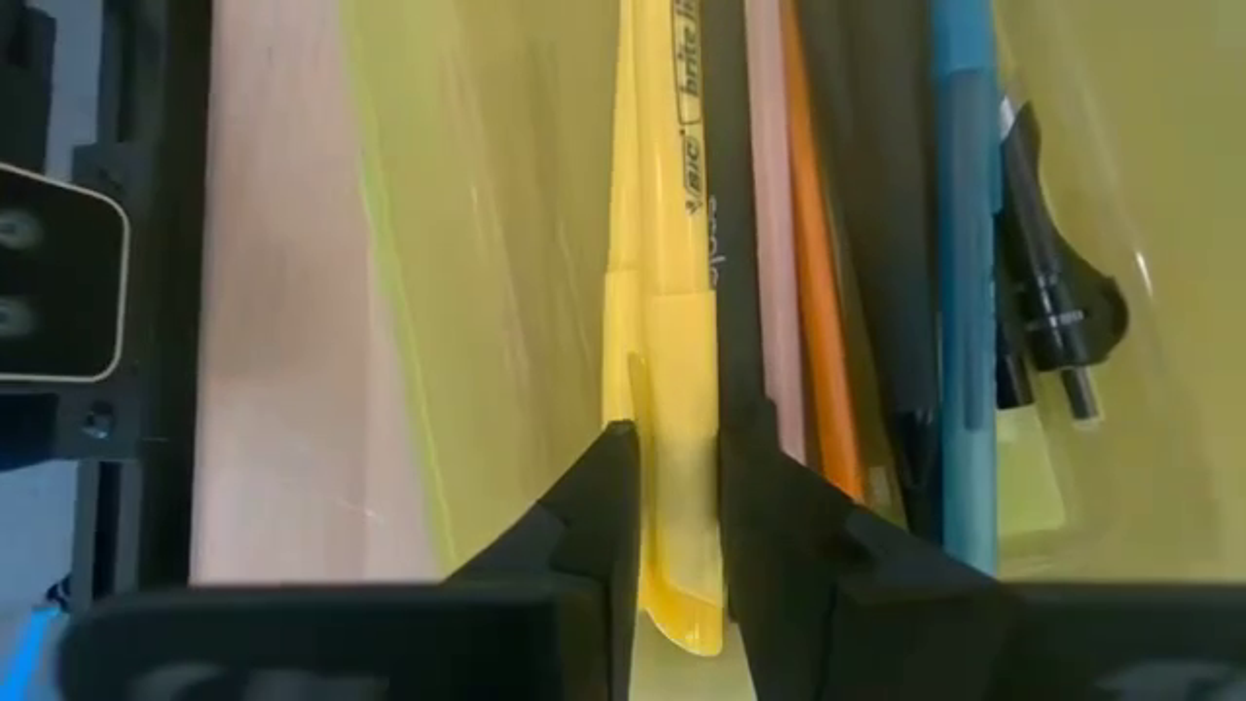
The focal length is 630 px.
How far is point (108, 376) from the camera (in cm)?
13.6
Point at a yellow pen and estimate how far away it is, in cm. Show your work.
Position in the image: (659, 293)
Edge pixels: (601, 330), (714, 326)
Span in pixels = √((714 − 601)² + (330 − 326)²) = 113 px
True span ≈ 2.1 cm
Distance = focal length × true span / span in pixels = 630 × 2.1 / 113 = 11.7 cm
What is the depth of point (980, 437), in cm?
10.2
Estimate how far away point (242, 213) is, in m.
0.152
